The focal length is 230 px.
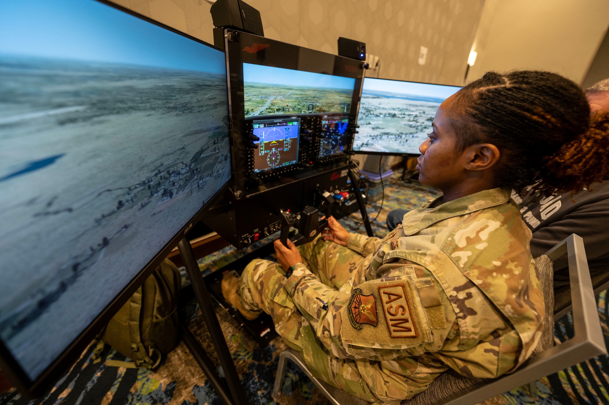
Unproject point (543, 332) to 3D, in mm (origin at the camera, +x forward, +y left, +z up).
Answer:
(529, -545, -297)

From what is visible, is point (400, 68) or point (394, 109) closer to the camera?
point (394, 109)

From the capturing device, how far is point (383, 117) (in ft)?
6.18

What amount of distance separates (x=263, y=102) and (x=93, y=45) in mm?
693

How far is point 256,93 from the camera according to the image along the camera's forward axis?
0.97 metres

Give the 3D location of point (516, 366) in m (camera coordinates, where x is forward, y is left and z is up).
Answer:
(0.47, -0.43, -0.34)

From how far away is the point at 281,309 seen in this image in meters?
0.90

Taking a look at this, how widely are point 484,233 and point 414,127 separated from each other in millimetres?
1780

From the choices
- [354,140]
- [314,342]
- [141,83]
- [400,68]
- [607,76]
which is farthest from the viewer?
[607,76]

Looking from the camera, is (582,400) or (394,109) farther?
(394,109)

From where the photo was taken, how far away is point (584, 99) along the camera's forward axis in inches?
21.5

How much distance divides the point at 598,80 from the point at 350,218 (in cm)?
483

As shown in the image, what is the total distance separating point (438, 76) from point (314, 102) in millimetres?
3186

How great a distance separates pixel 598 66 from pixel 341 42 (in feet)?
16.3

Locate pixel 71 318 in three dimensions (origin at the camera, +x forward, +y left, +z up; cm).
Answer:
(36, 37, -18)

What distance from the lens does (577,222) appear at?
87 centimetres

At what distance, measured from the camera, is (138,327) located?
1020mm

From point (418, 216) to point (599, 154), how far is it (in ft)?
1.33

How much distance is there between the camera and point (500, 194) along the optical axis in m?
0.60

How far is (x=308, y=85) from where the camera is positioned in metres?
1.16

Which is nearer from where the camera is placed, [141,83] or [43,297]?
[43,297]

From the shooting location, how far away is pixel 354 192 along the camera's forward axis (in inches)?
71.2

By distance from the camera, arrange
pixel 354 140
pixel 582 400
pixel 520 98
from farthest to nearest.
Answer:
pixel 354 140 → pixel 582 400 → pixel 520 98
